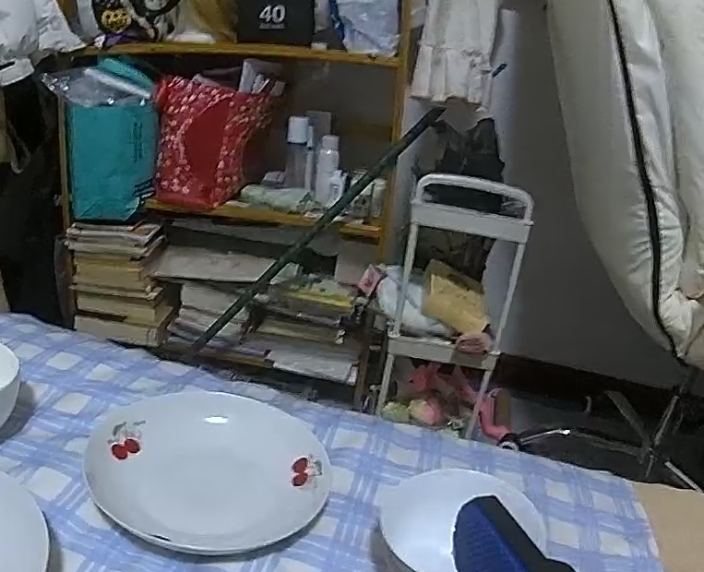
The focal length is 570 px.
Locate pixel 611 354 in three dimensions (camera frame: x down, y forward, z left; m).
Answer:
(0.162, 1.394, -0.697)

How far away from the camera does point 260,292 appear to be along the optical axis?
45.40 inches

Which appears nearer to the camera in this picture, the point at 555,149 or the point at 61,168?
the point at 61,168

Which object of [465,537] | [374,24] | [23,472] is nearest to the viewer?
[465,537]

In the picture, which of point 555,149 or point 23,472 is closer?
point 23,472

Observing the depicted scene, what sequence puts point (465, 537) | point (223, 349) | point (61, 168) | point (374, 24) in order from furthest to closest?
1. point (223, 349)
2. point (61, 168)
3. point (374, 24)
4. point (465, 537)

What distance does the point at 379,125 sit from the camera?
1235mm

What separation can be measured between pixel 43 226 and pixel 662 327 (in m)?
1.22

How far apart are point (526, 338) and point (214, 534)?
119.6 centimetres

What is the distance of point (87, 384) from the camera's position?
49.3cm

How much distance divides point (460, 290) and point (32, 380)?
716mm

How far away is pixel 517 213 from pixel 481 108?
0.649 feet

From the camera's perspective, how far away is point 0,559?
0.939 ft

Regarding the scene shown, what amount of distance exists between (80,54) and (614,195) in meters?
0.98

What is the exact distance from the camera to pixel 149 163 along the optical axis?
106.1 centimetres

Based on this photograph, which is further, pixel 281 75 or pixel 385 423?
pixel 281 75

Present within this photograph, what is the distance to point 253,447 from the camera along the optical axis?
1.496 feet

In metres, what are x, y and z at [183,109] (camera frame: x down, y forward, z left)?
(-0.342, 1.015, 0.307)

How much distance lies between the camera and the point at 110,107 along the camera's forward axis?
0.95 metres

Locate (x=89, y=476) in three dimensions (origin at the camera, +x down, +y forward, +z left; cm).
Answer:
(13.7, 35.9, 18.4)

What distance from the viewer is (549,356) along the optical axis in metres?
1.43

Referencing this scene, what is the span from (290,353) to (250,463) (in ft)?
2.47

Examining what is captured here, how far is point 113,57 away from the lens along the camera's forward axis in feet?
3.25
